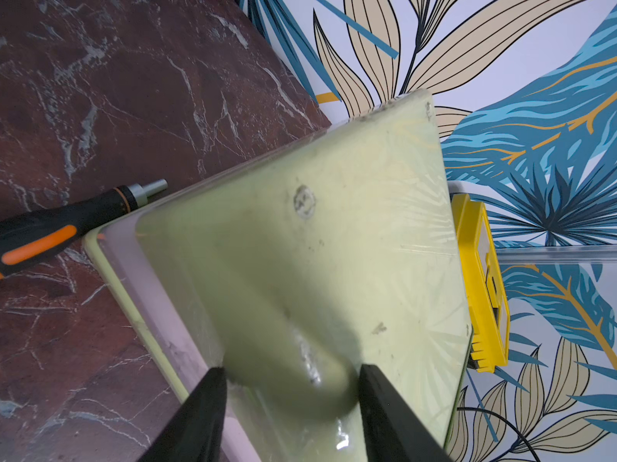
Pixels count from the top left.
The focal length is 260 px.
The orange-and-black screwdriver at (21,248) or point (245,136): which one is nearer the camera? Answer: the orange-and-black screwdriver at (21,248)
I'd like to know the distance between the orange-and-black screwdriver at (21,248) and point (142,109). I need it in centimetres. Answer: ~15.9cm
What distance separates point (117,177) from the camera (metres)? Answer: ~0.233m
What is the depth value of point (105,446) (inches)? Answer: ~8.3in
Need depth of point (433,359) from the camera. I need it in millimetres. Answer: ~161mm
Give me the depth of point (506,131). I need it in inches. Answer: ~18.0in
